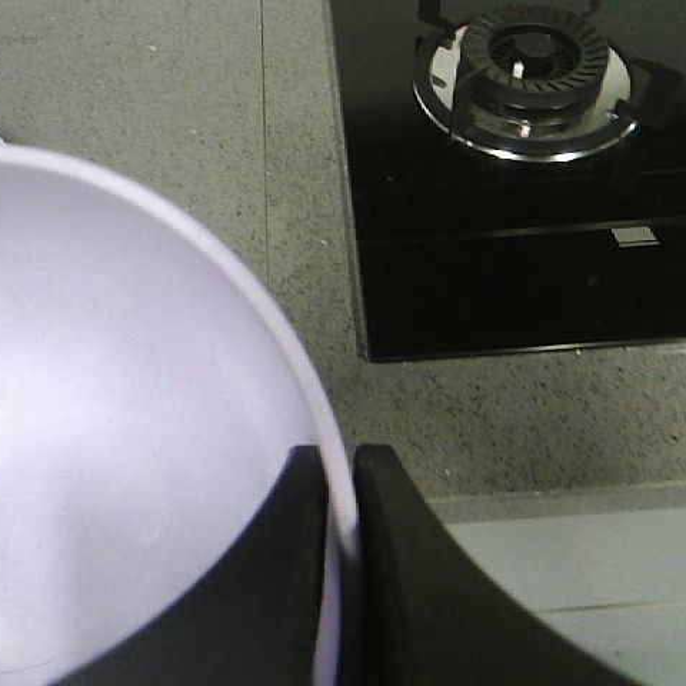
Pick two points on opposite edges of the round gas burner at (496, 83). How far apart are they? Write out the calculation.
Actual size ≈ 15.8 cm
Opposite edges: (415, 83), (629, 83)
Size in the image = 629 - 415 = 214 px
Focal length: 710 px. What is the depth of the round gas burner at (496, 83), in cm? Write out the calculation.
Depth = focal length * actual size / size in the image = 710 * 15.8 / 214 = 52.4 cm
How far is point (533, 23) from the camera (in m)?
0.55
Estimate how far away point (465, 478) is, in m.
0.38
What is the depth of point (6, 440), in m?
0.16
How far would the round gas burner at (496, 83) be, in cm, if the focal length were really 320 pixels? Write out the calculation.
Depth = focal length * actual size / size in the image = 320 * 15.8 / 214 = 23.6 cm
